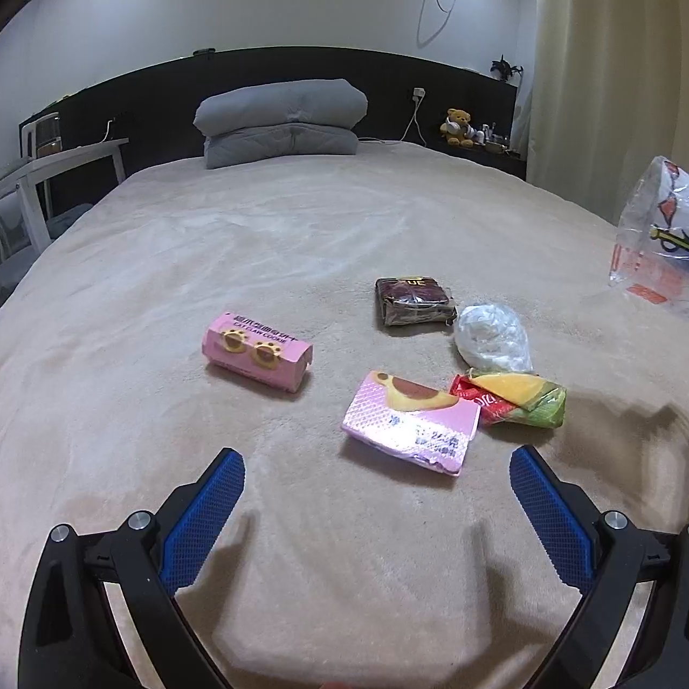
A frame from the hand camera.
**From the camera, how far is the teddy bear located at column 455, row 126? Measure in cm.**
~158.4cm.

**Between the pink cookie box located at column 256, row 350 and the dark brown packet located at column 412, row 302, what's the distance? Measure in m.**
~0.114m.

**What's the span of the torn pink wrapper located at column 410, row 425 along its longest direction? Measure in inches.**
~2.4in.

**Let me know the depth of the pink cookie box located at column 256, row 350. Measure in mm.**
~178mm.

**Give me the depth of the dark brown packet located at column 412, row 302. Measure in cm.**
~23.5cm.

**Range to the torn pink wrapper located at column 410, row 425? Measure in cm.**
~15.5cm.

